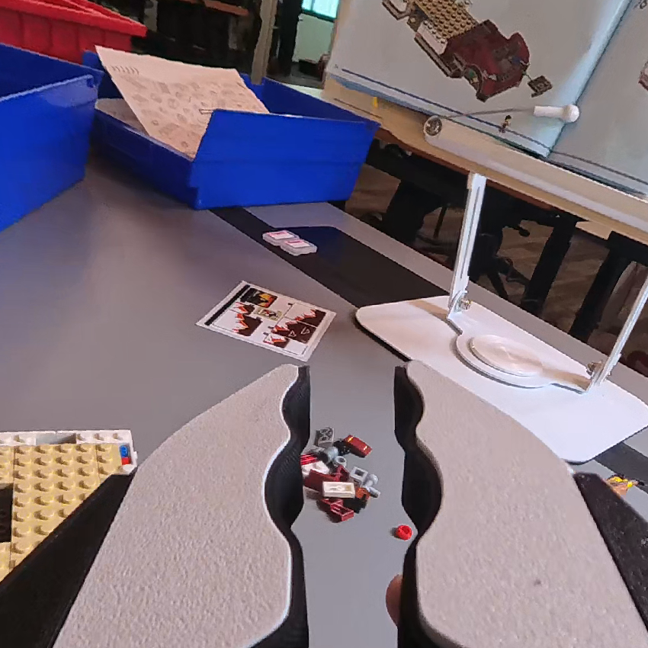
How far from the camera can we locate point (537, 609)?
0.222ft

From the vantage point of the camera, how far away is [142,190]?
681mm

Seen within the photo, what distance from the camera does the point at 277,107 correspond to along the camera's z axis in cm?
92.1

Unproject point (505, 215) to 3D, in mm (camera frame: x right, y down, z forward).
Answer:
(569, -321, 1937)

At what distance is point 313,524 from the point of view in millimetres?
290

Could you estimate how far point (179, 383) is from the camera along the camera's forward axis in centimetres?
37.5

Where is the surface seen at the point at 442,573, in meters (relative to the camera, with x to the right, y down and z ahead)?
(0.015, 0.032, 0.074)

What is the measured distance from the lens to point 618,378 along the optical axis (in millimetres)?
545

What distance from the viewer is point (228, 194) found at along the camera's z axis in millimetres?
691

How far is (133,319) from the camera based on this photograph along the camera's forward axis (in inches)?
16.96

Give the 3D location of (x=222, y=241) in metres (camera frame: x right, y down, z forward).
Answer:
(-0.094, -0.074, 0.608)

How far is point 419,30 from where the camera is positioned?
0.455 meters
